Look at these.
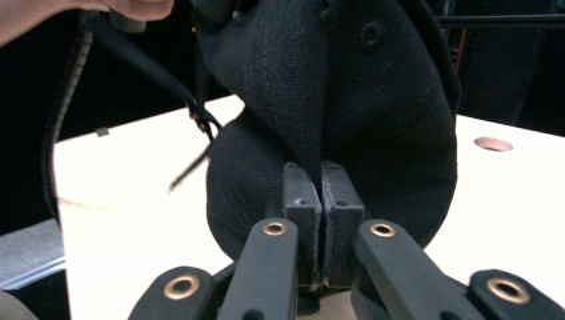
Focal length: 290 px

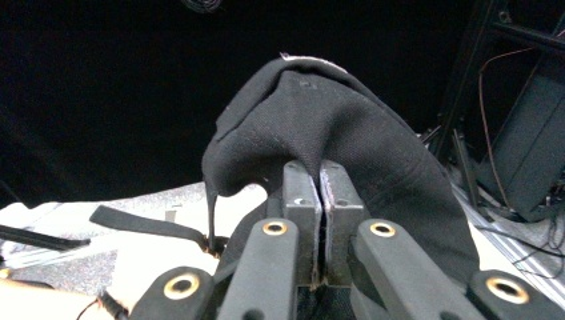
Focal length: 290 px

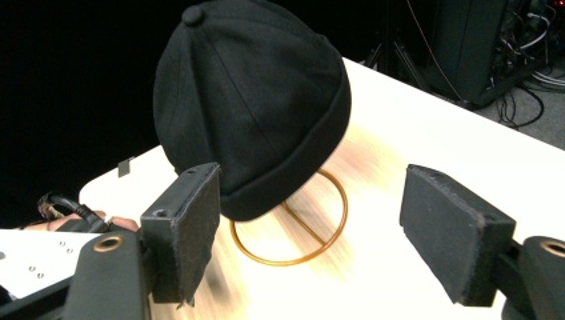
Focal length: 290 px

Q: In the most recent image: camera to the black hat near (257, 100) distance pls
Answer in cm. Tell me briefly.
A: Depth: 19.1 cm.
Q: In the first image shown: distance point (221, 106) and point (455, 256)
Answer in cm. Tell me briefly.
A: It's about 54.5 cm.
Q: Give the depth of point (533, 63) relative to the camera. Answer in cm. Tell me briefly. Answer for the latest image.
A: It's 138.3 cm away.
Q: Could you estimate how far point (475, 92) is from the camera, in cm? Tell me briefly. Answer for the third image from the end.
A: I'd say 159.2 cm.
